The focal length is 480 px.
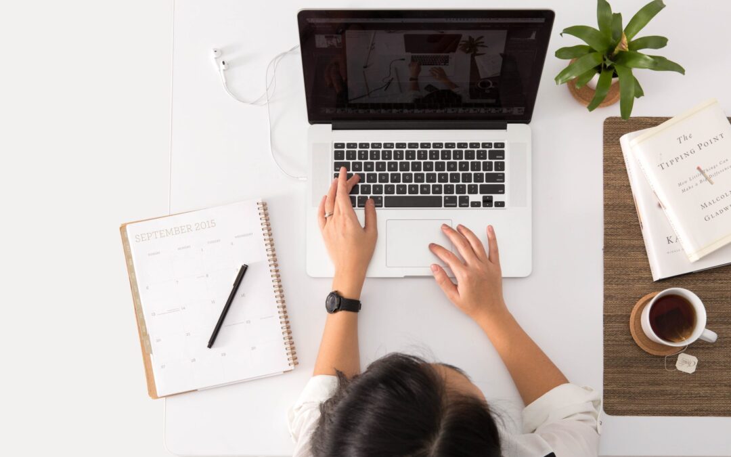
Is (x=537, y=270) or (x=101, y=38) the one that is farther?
(x=101, y=38)

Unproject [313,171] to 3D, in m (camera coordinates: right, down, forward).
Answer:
(-0.09, -0.09, 0.80)

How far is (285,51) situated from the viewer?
33.5 inches

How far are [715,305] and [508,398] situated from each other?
14.0 inches

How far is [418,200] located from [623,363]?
413 mm

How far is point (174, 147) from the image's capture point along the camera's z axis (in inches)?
32.9

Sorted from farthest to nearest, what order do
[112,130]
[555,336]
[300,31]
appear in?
1. [112,130]
2. [555,336]
3. [300,31]

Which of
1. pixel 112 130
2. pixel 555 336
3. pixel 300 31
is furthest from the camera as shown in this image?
pixel 112 130

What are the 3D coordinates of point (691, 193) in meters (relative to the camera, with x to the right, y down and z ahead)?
(0.50, -0.05, 0.75)

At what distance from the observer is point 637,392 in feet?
2.50

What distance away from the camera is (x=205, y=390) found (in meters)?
0.79

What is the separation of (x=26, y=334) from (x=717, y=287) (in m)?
1.34

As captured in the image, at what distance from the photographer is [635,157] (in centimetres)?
79

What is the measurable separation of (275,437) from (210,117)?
54cm

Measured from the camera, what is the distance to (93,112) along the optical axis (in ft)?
3.21

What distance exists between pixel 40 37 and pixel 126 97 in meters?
0.29

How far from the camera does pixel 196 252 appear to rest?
2.63 feet

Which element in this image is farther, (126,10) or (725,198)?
(126,10)

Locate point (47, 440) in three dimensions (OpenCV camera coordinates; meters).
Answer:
(-0.72, 0.48, 1.09)

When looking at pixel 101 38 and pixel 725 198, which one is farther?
pixel 101 38

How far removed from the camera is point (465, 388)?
65 cm

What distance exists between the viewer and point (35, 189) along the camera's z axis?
104 centimetres

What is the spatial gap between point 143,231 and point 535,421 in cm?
70
